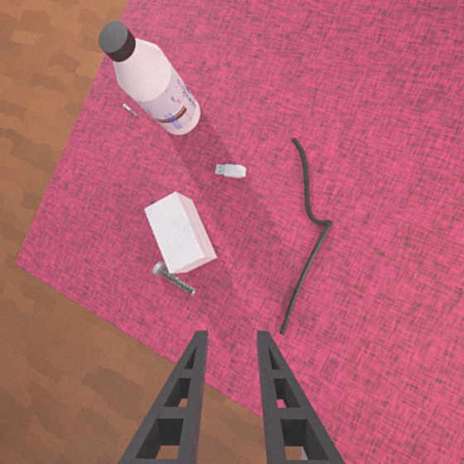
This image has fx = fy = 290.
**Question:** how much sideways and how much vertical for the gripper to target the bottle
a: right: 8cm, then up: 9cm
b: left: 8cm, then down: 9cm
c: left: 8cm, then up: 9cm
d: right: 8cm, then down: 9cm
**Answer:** c

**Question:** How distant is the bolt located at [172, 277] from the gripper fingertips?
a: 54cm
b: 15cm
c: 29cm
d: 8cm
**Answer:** c

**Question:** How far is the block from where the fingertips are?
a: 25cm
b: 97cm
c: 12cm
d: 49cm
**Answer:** a

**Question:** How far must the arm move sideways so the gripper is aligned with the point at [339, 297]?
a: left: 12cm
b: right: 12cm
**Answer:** b

